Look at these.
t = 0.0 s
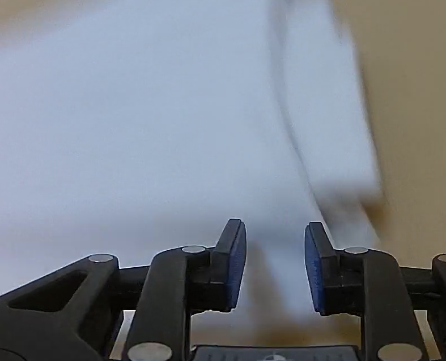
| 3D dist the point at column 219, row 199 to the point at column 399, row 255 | 7.3 centimetres |
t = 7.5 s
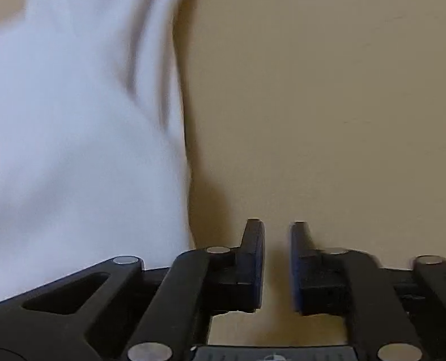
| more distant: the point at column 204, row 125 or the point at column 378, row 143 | the point at column 204, row 125 |
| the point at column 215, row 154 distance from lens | 20.8 centimetres |
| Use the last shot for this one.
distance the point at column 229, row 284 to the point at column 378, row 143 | 10.8 centimetres |
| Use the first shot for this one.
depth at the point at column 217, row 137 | 16.9 centimetres |
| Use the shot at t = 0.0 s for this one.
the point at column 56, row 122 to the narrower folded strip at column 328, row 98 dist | 13.5 centimetres |
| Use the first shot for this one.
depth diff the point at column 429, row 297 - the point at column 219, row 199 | -7.2 centimetres |
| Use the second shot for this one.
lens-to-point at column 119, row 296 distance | 8.4 centimetres |
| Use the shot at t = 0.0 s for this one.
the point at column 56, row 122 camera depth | 20.5 centimetres |
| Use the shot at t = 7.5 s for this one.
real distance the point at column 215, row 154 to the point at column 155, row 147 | 4.5 centimetres |
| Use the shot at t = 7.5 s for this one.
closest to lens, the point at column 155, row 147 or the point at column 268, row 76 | the point at column 155, row 147 |
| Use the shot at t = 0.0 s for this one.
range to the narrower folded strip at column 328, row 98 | 16.2 centimetres |
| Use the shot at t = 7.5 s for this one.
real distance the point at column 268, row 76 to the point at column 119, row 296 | 16.0 centimetres |
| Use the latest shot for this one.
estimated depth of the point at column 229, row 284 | 9.7 centimetres |
